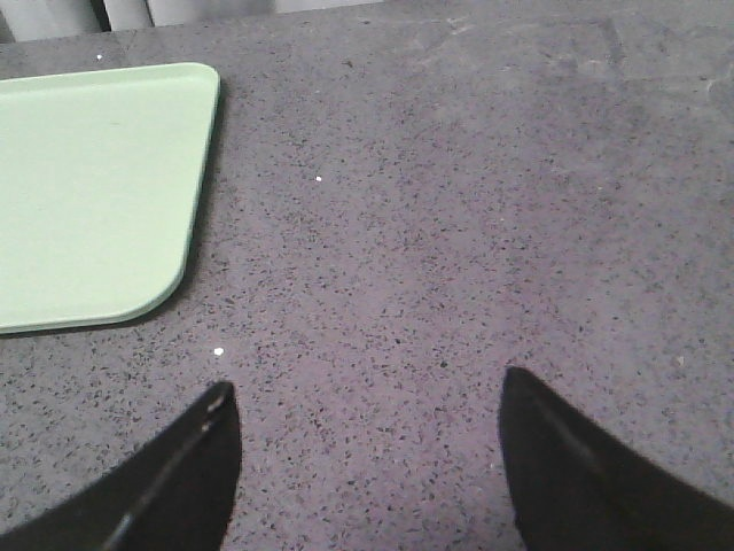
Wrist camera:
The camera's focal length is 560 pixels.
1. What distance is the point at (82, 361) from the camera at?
0.300 m
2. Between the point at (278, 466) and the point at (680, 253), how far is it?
0.245 m
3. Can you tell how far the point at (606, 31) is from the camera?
0.490 m
